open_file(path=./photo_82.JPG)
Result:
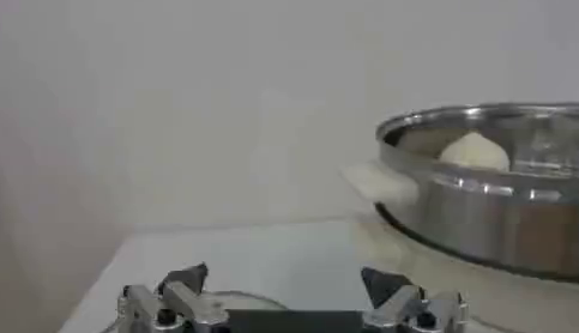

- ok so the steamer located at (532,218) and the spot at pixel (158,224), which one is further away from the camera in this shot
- the spot at pixel (158,224)
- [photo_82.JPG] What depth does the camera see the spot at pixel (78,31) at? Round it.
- 25 inches
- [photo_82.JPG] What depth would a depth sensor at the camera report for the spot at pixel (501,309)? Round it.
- 12 inches
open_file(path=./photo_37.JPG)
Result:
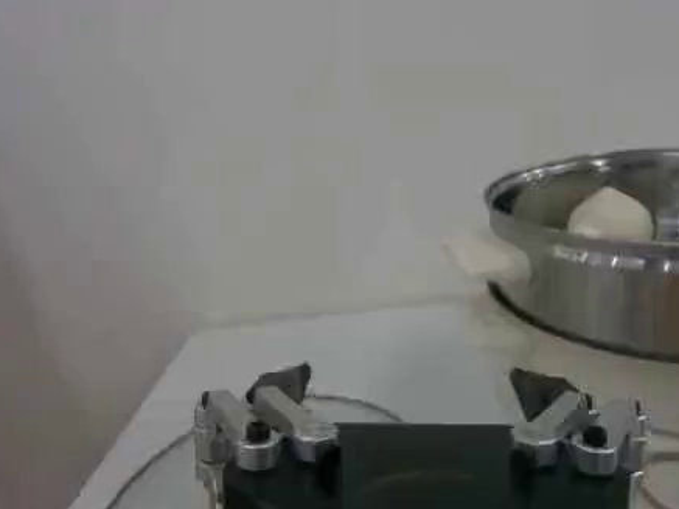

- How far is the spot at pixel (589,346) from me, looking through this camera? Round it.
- 12 inches
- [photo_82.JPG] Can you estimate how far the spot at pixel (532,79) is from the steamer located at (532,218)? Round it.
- 19 inches
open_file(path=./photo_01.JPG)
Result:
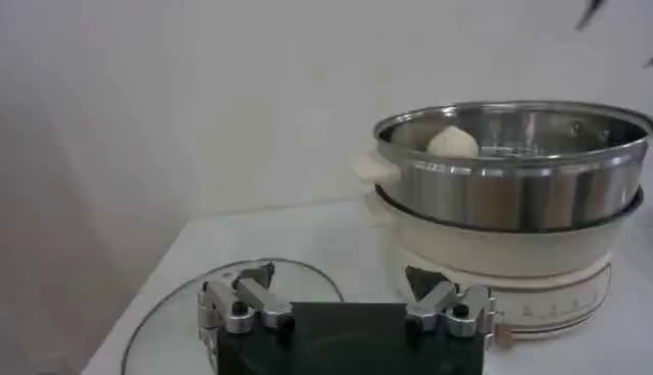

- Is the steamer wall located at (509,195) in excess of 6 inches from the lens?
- yes
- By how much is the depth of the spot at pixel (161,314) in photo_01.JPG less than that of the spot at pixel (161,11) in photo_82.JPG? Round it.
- 5 inches
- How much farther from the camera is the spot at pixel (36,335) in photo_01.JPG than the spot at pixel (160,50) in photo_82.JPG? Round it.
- 12 inches
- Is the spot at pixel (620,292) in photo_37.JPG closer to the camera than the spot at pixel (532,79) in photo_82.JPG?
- yes
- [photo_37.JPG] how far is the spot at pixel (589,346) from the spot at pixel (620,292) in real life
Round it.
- 2 inches
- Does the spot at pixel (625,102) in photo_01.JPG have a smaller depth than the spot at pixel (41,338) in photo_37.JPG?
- yes
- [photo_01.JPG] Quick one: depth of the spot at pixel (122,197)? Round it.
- 30 inches
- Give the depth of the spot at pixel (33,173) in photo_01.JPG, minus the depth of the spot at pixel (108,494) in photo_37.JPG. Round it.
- 10 inches
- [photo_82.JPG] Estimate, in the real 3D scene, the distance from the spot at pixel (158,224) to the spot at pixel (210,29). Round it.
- 14 inches
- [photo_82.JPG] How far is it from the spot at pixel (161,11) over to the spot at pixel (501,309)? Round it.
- 24 inches
